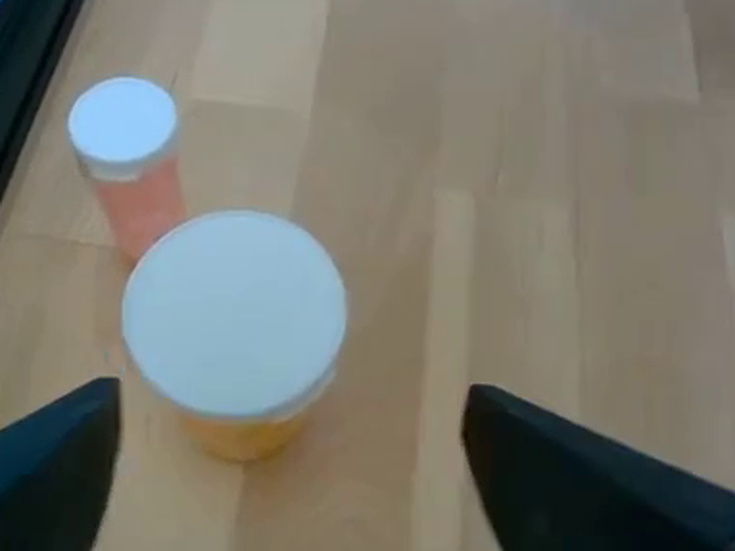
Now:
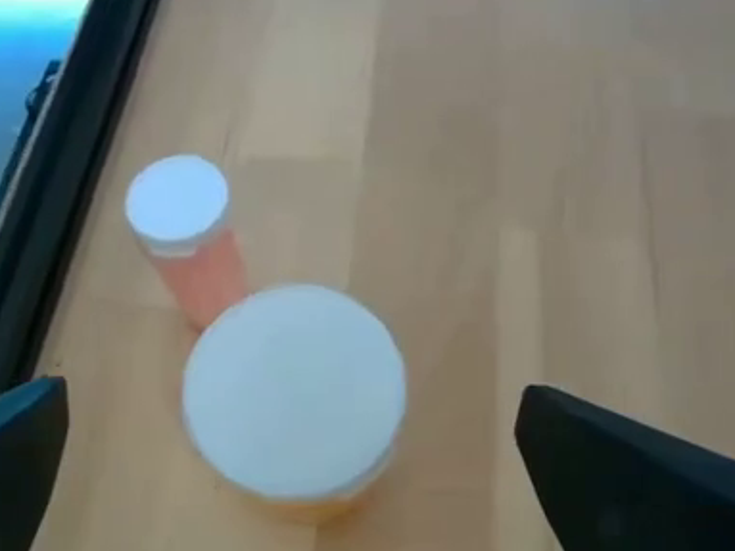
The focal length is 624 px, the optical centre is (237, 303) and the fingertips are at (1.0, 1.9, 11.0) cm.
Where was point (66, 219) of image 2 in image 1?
out of view
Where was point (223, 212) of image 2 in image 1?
[170, 136]
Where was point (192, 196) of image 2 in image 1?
[139, 118]
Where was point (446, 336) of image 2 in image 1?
[380, 285]
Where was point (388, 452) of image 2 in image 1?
[326, 375]
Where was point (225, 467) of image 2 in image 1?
[163, 384]
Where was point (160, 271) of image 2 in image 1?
[99, 196]
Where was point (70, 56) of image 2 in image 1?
out of view
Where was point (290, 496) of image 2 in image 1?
[225, 414]
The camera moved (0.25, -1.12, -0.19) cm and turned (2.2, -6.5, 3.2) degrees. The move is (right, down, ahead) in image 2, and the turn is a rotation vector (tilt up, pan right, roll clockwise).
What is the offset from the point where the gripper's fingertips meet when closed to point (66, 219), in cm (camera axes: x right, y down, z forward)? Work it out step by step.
Same point in image 1: out of view, so can't triangulate
Depth by eye ≈ 22.3 cm
Right of the camera = (x - centre x) * depth / focal length = (66 - 237) * 22.3 / 624 = -6.1 cm
Down from the camera = (y - centre y) * depth / focal length = (219 - 303) * 22.3 / 624 = -3.0 cm
From the fingertips = (right, down, depth) - fingertips = (-6.1, -3.0, 22.3) - (1.0, 1.9, 11.0) = (-7.1, -4.9, 11.3) cm
If I closed now, would that point be between the fingertips? no
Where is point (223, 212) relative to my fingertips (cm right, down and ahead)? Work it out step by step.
Same point in image 1: (170, 136)
Lens distortion: small
Corrected for the turn = (170, 136) rotated by (-2.2, 6.5, -3.2) degrees = (233, 164)
Parallax in y = 164 - 212 = -48 px
Pixels from centre = 164 - 303 = -139 px
Depth = (focal length * move down - pixels from centre * move ahead) / parallax = (624 * (-1.12) - (-139) * (-0.19)) / (-48) = (-698.88 - 26.41) / (-48) = -725.29 / (-48) = 15.1 cm
Right of the camera = (x - centre x) * depth / focal length = (223 - 237) * 15.1 / 624 = -0.3 cm
Down from the camera = (y - centre y) * depth / focal length = (212 - 303) * 15.1 / 624 = -2.2 cm
From the fingertips = (right, down, depth) - fingertips = (-0.3, -2.2, 15.1) - (1.0, 1.9, 11.0) = (-1.3, -4.1, 4.1) cm
If I closed now, would that point be between the fingertips? no
